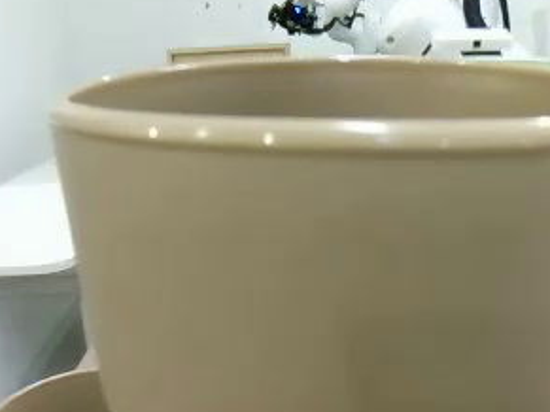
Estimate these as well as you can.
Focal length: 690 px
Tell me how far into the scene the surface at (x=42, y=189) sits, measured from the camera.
149.7 centimetres
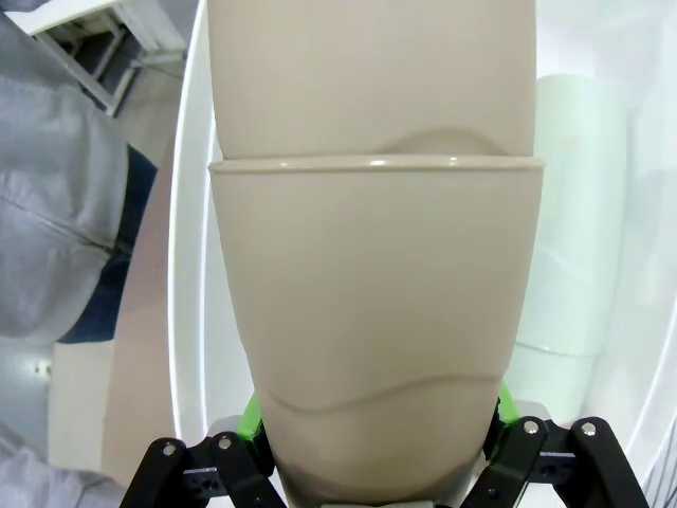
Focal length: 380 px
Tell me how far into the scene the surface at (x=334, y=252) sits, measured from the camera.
6.1 centimetres
